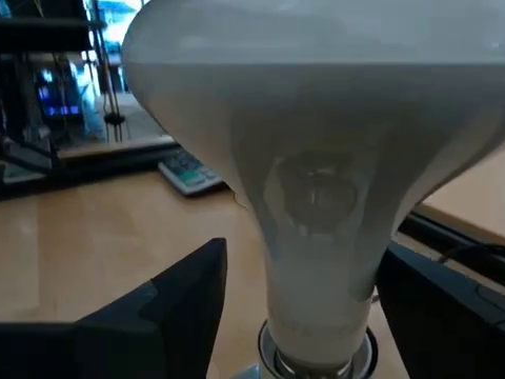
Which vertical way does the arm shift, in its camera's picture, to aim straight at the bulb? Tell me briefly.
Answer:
Shift up.
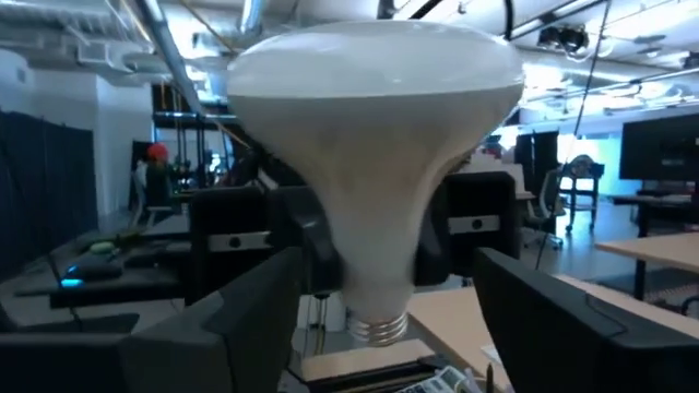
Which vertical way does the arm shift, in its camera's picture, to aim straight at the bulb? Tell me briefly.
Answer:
Shift up.
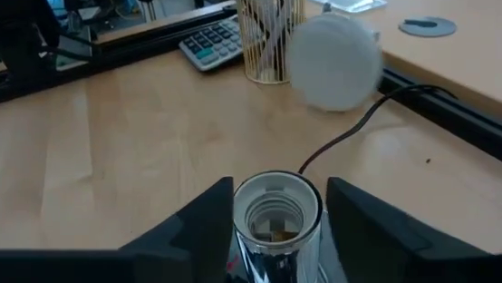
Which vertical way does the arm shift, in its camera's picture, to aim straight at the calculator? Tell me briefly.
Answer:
Shift up.
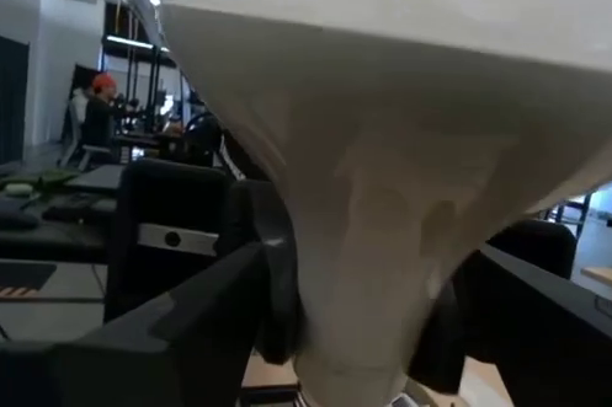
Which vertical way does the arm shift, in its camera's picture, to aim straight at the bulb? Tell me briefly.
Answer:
Shift up.
